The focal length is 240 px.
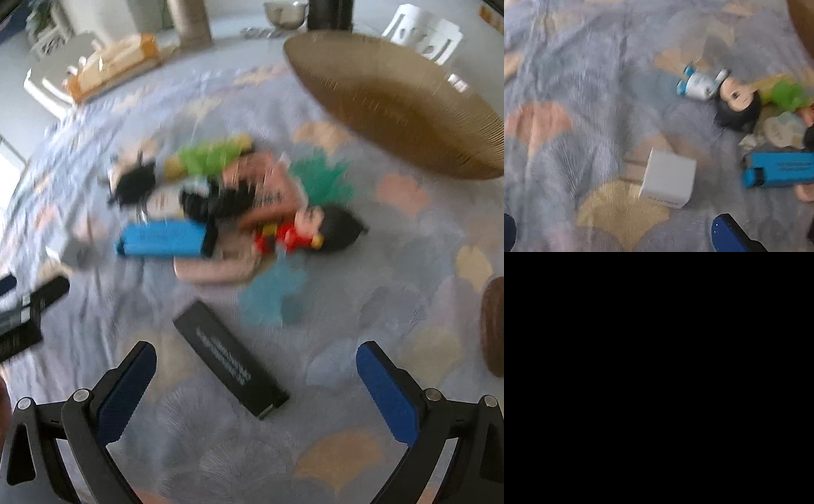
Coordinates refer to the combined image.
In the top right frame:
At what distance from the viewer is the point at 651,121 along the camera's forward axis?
0.175m

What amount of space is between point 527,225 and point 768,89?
227 mm

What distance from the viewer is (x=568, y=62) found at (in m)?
0.193

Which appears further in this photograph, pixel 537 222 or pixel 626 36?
pixel 626 36

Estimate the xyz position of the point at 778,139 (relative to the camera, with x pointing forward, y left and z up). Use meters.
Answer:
(0.172, -0.097, -0.008)

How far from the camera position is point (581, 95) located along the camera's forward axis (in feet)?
0.578

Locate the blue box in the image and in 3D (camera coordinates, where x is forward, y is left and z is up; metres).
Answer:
(786, 168), at (0.157, -0.098, -0.029)

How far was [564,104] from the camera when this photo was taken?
0.169m

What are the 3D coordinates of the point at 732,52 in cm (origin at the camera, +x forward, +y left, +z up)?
(24.5, -8.4, 8.2)

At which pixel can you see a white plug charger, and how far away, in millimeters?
(667, 178), 127 millimeters

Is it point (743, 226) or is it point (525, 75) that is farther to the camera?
point (525, 75)

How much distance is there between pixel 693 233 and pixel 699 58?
16.3cm

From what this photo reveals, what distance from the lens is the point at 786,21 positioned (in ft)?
1.113

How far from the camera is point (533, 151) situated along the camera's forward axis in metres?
0.143

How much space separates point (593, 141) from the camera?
0.157 m

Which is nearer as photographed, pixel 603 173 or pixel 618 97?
pixel 603 173

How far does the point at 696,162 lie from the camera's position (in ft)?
0.536

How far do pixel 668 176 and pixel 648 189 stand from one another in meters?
0.013

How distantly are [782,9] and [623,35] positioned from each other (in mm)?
353

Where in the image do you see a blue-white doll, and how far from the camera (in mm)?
(722, 92), 167 mm
